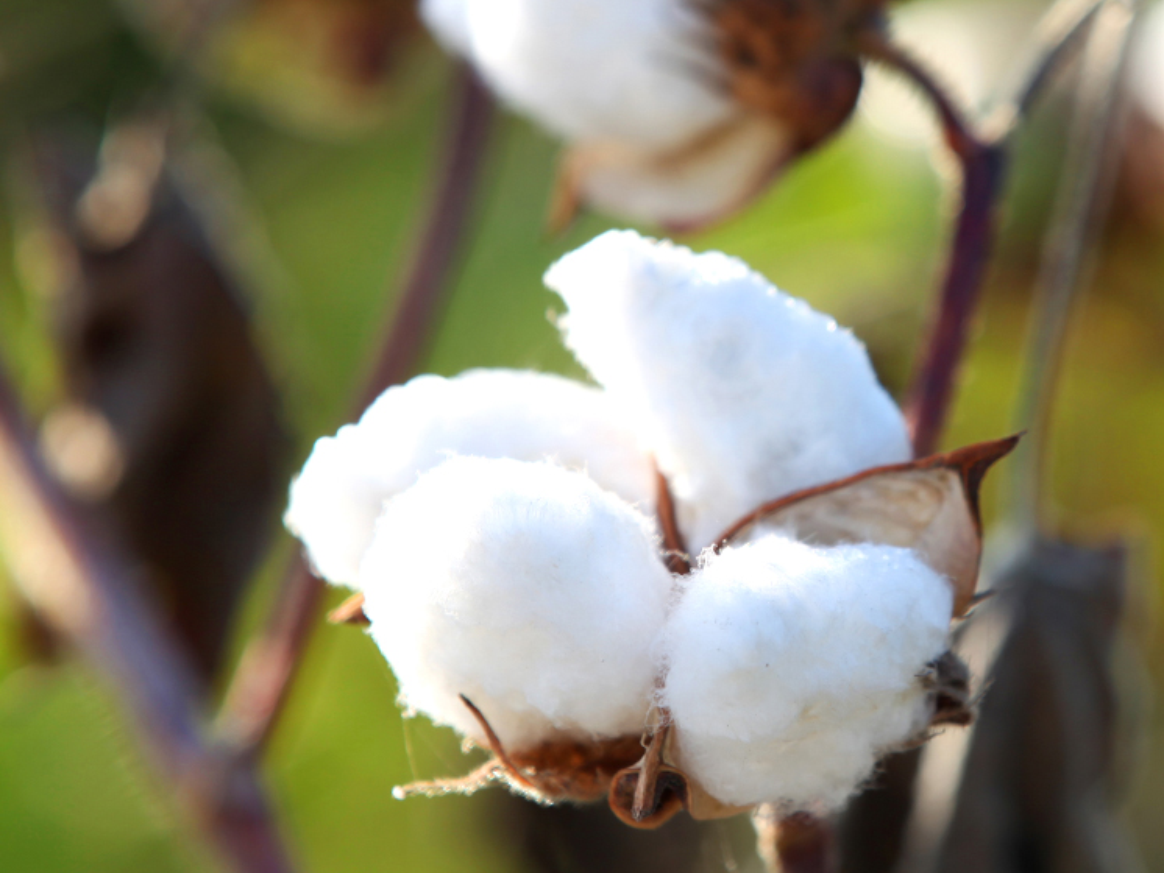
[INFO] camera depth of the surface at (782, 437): 21.7 cm
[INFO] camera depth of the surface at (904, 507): 21.6 cm
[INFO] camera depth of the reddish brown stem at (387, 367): 31.3 cm
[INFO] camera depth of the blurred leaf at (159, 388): 33.7 cm
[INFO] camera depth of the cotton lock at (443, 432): 21.7 cm
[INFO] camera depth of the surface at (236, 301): 34.1 cm
